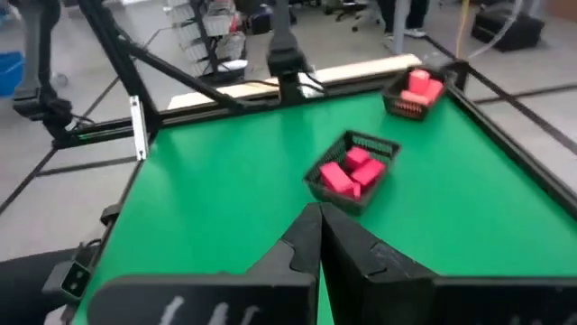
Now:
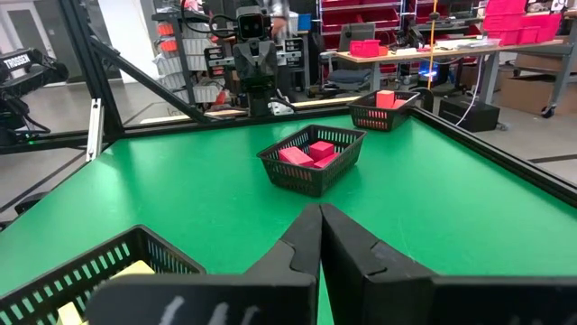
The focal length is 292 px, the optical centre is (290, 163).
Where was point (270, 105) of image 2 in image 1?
[300, 88]
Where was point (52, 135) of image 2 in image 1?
[97, 126]
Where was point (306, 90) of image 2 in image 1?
[323, 5]
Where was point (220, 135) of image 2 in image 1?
[254, 124]
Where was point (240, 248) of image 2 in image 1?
hidden
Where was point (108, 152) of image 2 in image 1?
[155, 149]
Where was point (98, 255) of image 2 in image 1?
hidden
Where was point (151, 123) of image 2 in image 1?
[184, 107]
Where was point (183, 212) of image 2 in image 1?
[242, 231]
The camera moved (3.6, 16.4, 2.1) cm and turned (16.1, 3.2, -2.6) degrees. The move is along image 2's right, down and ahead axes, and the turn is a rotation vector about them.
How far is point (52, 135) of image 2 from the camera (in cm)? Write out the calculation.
In image 1: (97, 126)
Lens distortion: small
Corrected for the turn = (97, 126) rotated by (-16.1, -3.2, 2.6) degrees = (73, 199)
Disparity in y = 199 - 135 = 64 px
Pixels from centre = 199 - 163 = 36 px
Depth = (focal length · move down - pixels from centre · move ahead) / disparity = (292 · 16.4 - 36 · 2.1) / 64 = (4788.8 - 75.6) / 64 = 4713.2 / 64 = 73.6 cm
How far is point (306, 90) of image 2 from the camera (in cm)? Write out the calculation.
In image 1: (323, 5)
Lens distortion: small
Corrected for the turn = (323, 5) rotated by (-16.1, -3.2, 2.6) degrees = (309, 101)
Disparity in y = 101 - 90 = 11 px
Pixels from centre = 101 - 163 = -62 px
Depth = (focal length · move down - pixels from centre · move ahead) / disparity = (292 · 16.4 - (-62) · 2.1) / 11 = (4788.8 - (-130.2)) / 11 = 4919 / 11 = 447.2 cm
